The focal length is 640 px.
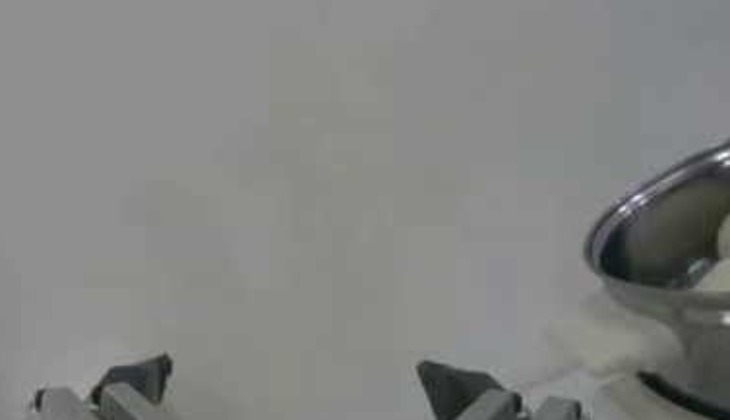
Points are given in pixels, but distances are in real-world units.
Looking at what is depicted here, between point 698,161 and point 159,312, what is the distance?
1.851 feet

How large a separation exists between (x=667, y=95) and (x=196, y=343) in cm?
58.1

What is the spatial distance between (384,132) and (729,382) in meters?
0.440

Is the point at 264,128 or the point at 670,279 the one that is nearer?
the point at 670,279

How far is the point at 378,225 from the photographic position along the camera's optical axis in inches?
28.64

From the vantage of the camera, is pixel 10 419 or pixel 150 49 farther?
pixel 10 419

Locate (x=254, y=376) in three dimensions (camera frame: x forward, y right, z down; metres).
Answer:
(0.751, -0.133, 0.199)

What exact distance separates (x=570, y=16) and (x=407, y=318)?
36.3 centimetres

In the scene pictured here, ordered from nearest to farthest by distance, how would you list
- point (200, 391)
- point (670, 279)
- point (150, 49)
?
1. point (670, 279)
2. point (150, 49)
3. point (200, 391)

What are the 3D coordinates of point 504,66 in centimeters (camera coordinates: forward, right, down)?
(70.3, 14.3, -15.0)

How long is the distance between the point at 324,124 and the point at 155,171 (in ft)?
0.665

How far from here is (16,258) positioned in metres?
0.732

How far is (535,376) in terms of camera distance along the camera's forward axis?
74.3 cm

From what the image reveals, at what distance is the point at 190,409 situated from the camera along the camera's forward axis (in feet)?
2.479

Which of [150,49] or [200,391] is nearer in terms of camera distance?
[150,49]

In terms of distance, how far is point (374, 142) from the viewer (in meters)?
0.714

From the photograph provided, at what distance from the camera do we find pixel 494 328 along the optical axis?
742 millimetres

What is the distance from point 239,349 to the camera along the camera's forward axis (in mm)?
747

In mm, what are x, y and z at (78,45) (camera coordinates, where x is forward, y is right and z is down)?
(697, -329, -190)

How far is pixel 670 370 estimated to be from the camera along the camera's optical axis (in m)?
0.372

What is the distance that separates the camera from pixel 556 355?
0.739m

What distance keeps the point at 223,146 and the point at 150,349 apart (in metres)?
0.264

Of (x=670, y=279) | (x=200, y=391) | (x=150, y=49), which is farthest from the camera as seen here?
(x=200, y=391)
